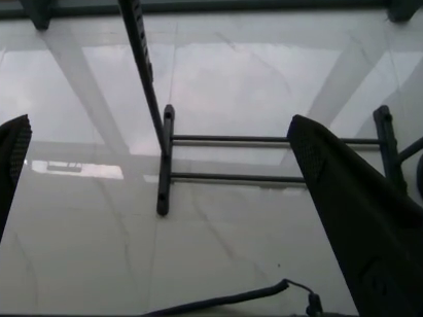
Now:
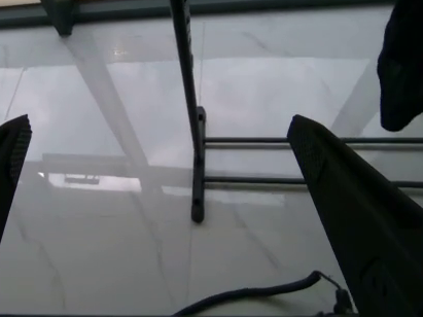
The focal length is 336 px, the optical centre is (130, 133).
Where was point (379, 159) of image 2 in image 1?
hidden
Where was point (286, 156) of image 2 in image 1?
[248, 155]
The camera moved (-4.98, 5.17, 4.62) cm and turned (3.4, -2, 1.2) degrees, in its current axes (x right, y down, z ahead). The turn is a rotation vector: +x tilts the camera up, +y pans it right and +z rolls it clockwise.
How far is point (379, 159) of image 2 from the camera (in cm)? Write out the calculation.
Match in image 1: hidden, so can't triangulate
Depth: about 90.9 cm
